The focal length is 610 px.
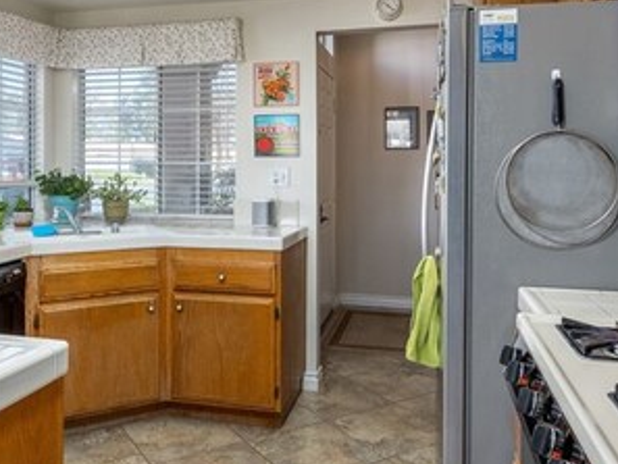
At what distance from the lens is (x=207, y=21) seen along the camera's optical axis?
333 centimetres

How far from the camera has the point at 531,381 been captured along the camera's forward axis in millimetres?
1317

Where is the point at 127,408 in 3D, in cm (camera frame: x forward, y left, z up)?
(295, 87, -83)

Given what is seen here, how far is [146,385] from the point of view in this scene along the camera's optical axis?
2.97 m

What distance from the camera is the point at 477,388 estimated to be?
185cm

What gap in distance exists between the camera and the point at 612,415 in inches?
36.7

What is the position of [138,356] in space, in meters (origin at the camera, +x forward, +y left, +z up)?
(2.94, 0.83, -0.59)

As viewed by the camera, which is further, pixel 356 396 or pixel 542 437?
pixel 356 396

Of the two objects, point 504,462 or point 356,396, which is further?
point 356,396

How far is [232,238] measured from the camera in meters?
2.91

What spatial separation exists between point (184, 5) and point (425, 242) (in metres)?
2.17

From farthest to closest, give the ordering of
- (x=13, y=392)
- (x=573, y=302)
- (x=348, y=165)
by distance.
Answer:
1. (x=348, y=165)
2. (x=573, y=302)
3. (x=13, y=392)

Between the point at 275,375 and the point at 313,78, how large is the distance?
1.58m

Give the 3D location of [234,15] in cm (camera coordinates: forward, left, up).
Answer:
(339, 44, 126)

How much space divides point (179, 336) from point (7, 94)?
1.74m

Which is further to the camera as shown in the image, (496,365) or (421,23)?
(421,23)

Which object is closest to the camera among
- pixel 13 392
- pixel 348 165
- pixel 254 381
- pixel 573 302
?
pixel 13 392

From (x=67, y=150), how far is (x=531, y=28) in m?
2.94

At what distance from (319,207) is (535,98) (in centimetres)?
185

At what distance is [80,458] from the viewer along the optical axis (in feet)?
8.60

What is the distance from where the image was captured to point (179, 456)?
8.81 feet

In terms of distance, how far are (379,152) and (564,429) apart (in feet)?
13.8

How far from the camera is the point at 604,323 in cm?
145
